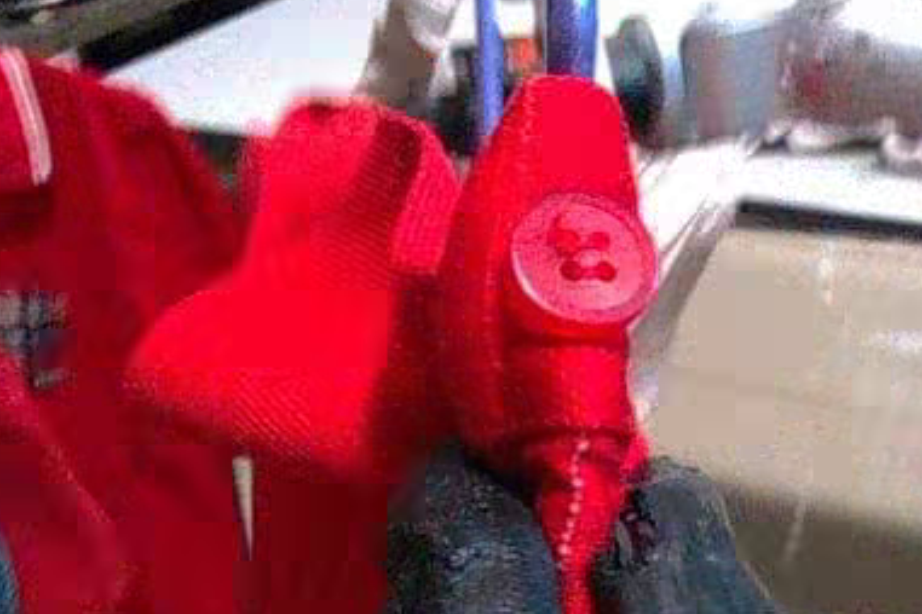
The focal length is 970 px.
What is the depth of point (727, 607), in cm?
6.8
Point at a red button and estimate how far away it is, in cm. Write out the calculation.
Position in the image: (586, 267)
Edges: (533, 212), (636, 315)
Size in the image = √((636 − 533)² + (315 − 212)²) = 146 px
Real size ≈ 1.2 cm
Distance from the camera = focal length × real size / size in the image = 970 × 1.2 / 146 = 8.0 cm
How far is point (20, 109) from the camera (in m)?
0.605
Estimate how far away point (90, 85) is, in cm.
62.3
